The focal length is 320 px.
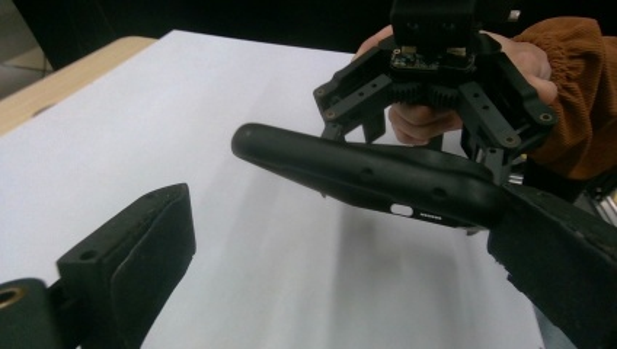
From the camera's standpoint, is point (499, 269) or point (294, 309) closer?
point (294, 309)

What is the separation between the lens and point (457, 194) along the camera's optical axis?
7.6cm

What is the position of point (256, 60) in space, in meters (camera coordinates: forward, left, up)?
(0.475, 0.079, 0.172)

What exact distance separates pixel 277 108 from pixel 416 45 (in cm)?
22.0

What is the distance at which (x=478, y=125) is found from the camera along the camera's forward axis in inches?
6.64

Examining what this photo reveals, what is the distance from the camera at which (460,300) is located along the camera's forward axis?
8.60 inches

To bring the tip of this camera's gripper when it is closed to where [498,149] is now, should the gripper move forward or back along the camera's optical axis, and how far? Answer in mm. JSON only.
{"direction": "forward", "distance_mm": 38}

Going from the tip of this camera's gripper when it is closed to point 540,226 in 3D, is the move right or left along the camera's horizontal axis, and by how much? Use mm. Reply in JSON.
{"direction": "right", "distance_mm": 43}

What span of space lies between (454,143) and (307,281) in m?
0.23

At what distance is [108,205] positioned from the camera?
0.26m

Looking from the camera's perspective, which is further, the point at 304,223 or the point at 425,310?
the point at 304,223

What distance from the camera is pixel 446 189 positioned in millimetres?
76

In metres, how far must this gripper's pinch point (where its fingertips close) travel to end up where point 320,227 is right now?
0.15

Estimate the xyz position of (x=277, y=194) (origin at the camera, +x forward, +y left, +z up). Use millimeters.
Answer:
(283, 28, -18)

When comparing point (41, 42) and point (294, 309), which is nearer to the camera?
point (294, 309)

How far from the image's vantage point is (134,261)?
66mm

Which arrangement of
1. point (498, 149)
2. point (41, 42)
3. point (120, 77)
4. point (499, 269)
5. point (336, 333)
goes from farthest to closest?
point (41, 42) → point (120, 77) → point (499, 269) → point (336, 333) → point (498, 149)

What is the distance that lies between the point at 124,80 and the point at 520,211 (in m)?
0.47

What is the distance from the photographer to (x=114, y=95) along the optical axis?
38.6 centimetres

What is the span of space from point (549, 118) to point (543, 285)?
12.3cm

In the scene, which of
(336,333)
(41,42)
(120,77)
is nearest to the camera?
(336,333)

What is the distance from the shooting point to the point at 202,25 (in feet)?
3.55

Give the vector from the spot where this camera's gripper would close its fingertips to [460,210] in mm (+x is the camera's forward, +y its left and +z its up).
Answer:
(-37, -27, -1)

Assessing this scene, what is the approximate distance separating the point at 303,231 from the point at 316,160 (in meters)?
0.17

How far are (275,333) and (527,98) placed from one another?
0.20 meters

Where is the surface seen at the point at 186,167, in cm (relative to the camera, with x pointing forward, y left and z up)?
(30.1, 11.6, 0.6)

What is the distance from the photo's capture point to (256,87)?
41.7 centimetres
